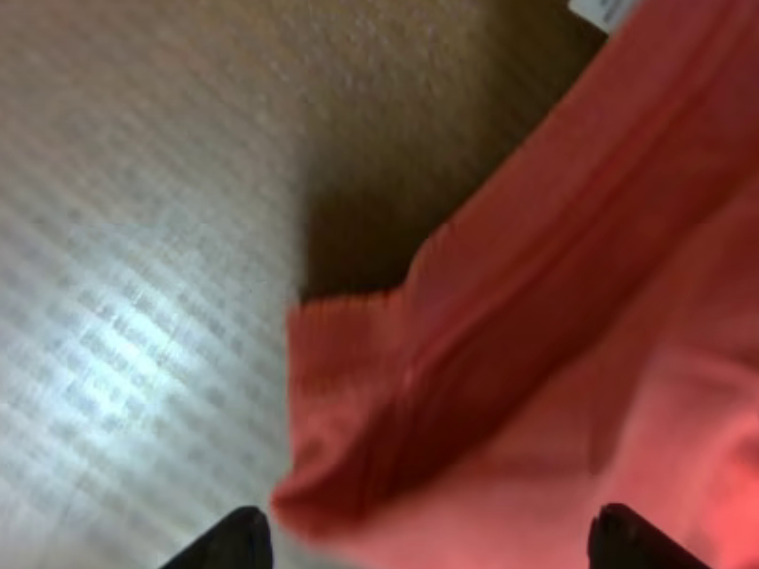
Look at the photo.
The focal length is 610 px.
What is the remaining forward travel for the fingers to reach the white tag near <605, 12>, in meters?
0.067 meters ahead.
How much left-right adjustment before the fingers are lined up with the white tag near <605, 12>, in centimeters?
It's 3.5 centimeters to the right.
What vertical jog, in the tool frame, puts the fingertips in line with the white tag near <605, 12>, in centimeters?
It's 7.5 centimeters up.
